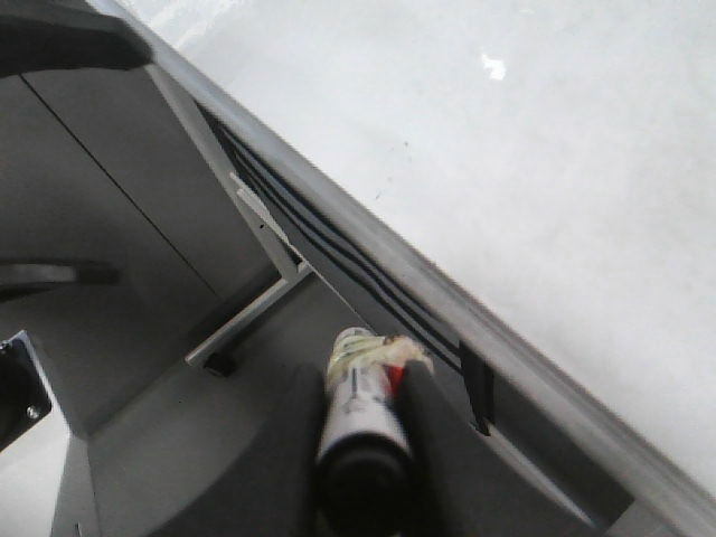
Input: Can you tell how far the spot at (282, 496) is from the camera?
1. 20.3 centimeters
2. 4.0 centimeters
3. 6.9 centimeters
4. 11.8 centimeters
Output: 3.
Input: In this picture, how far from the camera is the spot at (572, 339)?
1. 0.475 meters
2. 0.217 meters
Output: 2.
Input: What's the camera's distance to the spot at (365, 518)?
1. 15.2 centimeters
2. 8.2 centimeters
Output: 2.
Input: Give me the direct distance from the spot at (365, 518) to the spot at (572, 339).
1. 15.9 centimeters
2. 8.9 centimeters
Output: 1.
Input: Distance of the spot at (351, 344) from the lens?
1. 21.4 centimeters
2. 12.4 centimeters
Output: 2.
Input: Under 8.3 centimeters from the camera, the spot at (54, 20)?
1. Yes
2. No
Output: 2.
